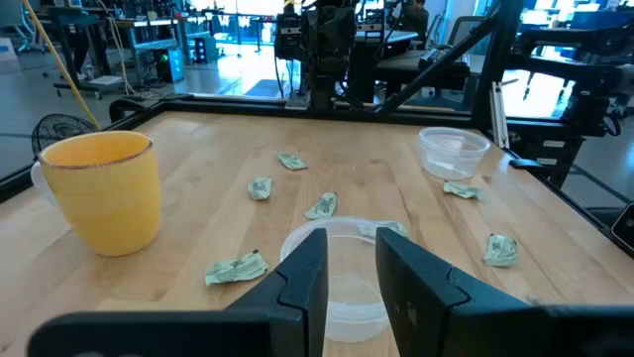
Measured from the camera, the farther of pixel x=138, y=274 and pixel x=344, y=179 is pixel x=344, y=179.
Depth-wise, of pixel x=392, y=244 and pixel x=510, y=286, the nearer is pixel x=392, y=244.
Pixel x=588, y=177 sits 92.2 inches from the camera.
